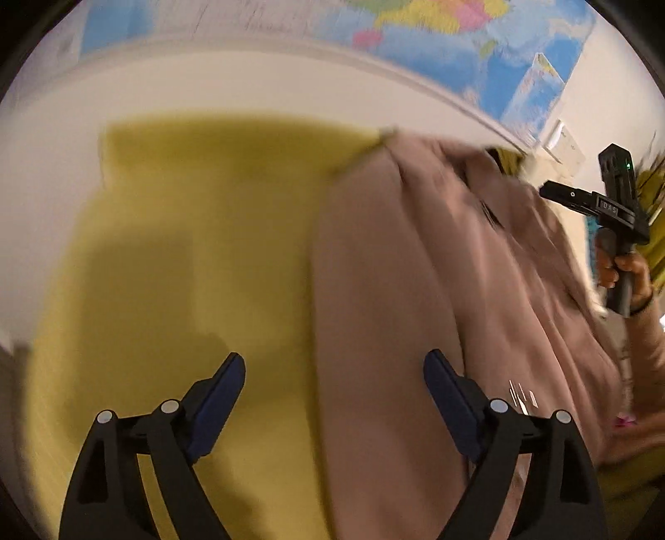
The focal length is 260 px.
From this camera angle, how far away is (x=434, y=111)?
30.3cm

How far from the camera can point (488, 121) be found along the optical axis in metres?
0.327

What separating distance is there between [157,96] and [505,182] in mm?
508

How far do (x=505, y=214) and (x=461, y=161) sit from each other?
113 mm

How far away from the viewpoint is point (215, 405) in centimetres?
8.1

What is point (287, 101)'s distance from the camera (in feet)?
0.795

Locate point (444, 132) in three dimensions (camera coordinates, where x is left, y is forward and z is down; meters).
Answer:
(-0.181, 0.334, -0.243)

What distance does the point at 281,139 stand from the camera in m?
0.255

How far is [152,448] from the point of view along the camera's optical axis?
0.160 feet

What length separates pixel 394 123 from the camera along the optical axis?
0.306 m

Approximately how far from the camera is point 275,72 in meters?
0.210

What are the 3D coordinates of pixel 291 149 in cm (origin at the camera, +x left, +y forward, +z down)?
(4.8, 26.4, -15.3)

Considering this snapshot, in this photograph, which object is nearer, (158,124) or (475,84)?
(158,124)

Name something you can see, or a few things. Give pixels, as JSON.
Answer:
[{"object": "yellow bed cover", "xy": [187, 249]}]

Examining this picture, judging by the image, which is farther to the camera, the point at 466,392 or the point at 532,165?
the point at 532,165

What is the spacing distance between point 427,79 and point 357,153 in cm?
16.2

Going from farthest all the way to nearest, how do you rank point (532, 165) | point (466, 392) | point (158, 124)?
point (532, 165) → point (158, 124) → point (466, 392)

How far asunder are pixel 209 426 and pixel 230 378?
1.00 inches
